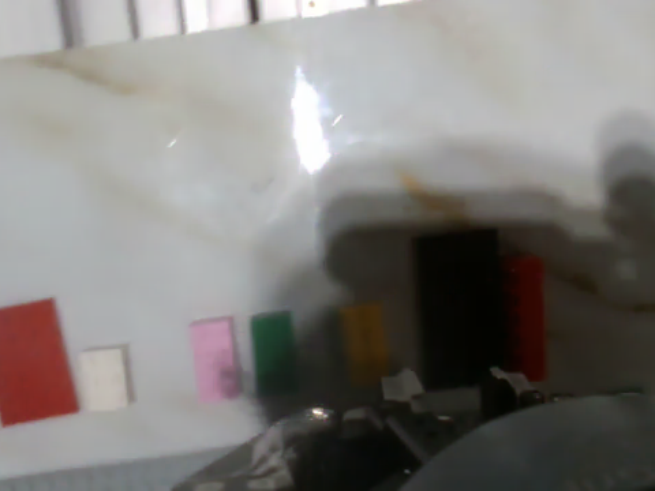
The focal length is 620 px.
Checking: how far is the spot at x=216, y=94 from my camera right now, in cm? Answer: around 24.3 cm
Checking: how far is the spot at x=315, y=29 from my camera right now, in cm? Answer: around 24.0 cm
Checking: how far is the spot at x=81, y=186 from my camera right now, in cm? Answer: around 24.7 cm
Checking: how far is the spot at x=194, y=240 from my camera right now, in cm? Answer: around 24.9 cm
